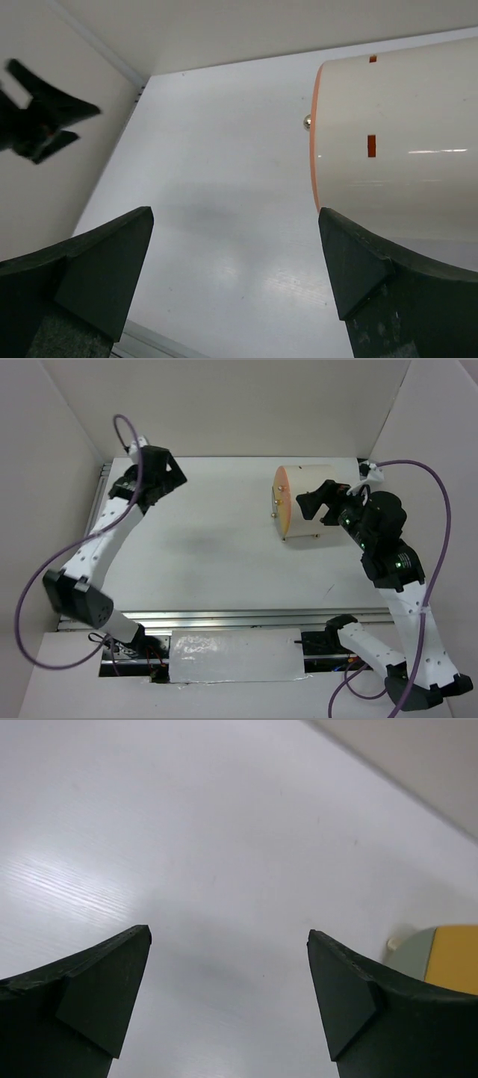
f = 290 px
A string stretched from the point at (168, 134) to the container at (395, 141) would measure 65.9 centimeters.
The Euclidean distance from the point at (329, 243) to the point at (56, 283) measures 10.3 centimeters.
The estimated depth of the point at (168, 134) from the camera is 82.2 centimeters.
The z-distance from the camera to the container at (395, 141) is 27.6 centimeters.
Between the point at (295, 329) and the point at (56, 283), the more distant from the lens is the point at (295, 329).
